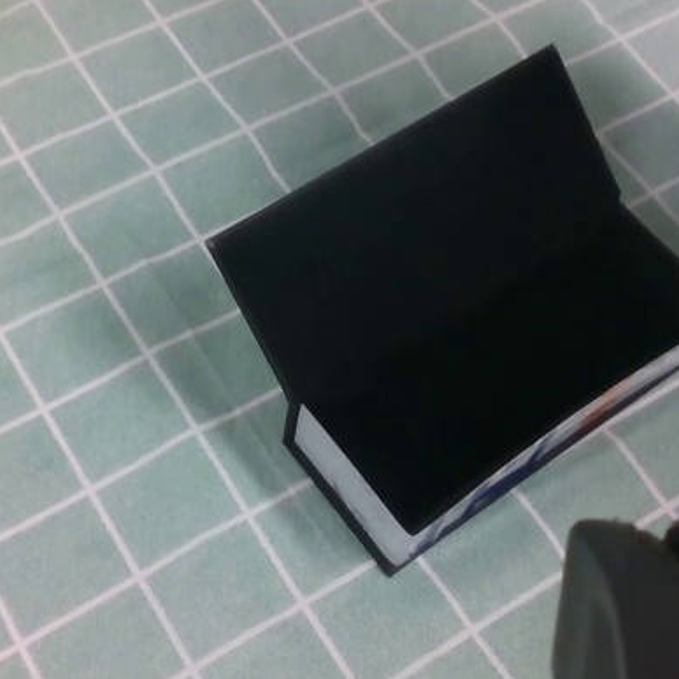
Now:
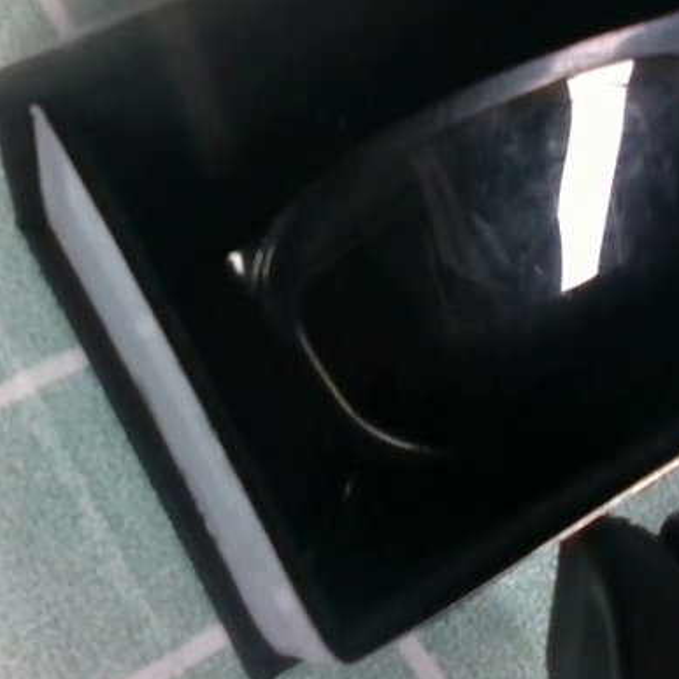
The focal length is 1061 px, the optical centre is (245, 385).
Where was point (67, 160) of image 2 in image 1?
[314, 417]
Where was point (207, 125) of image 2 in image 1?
[350, 405]
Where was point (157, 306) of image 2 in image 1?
[341, 454]
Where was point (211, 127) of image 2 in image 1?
[351, 406]
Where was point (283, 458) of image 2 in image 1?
[380, 492]
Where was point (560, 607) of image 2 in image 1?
on the gripper
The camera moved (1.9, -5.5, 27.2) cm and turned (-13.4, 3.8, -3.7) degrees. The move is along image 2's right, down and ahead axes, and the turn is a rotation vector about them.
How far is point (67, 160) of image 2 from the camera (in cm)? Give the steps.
Match in image 1: (314, 417)
Lens distortion: small
Without the rotation = (314, 417) rotated by (13.4, -3.8, 3.7) degrees = (250, 168)
Shift in x = 250 − 67 = 183 px
Pixels from centre = 250 − 245 = 5 px
Depth = (focal length × move right − pixels from centre × move ahead) / shift = (1061 × 1.9 − 5 × 27.2) / 183 = (2015.9 − 136) / 183 = 1879.9 / 183 = 10.3 cm
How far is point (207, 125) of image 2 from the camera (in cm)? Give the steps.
Match in image 1: (350, 405)
Lens distortion: small
Without the rotation = (350, 405) rotated by (13.4, -3.8, 3.7) degrees = (287, 158)
Shift in x = 287 − 207 = 80 px
Pixels from centre = 287 − 245 = 42 px
Depth = (focal length × move right − pixels from centre × move ahead) / shift = (1061 × 1.9 − 42 × 27.2) / 80 = (2015.9 − 1142.4) / 80 = 873.5 / 80 = 10.9 cm
